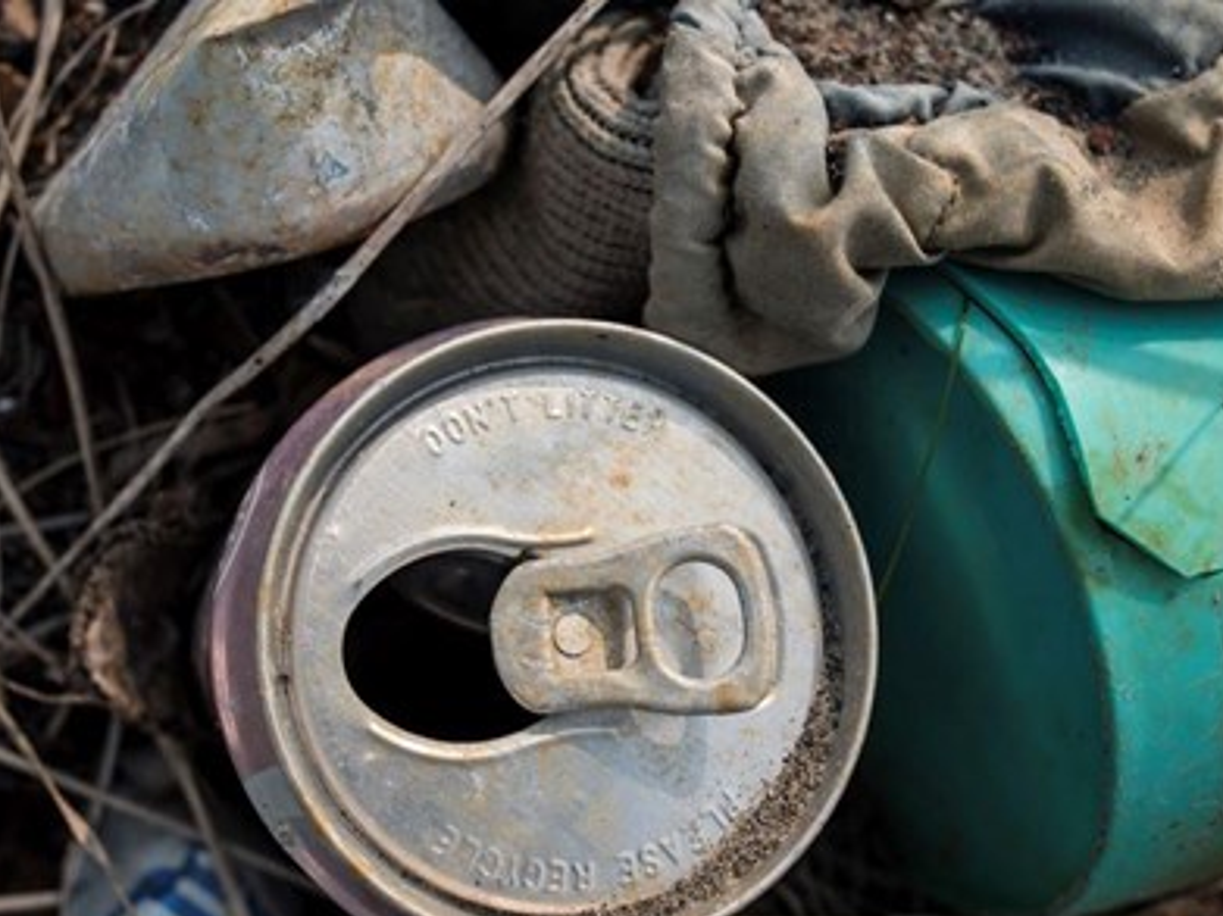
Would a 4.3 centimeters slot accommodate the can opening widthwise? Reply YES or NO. YES.
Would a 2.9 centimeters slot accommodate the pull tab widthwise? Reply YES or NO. YES.
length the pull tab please Approx. 2.5 centimeters.
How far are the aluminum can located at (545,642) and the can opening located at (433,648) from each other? Approx. 4.4 centimeters.
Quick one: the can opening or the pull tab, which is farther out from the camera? The can opening.
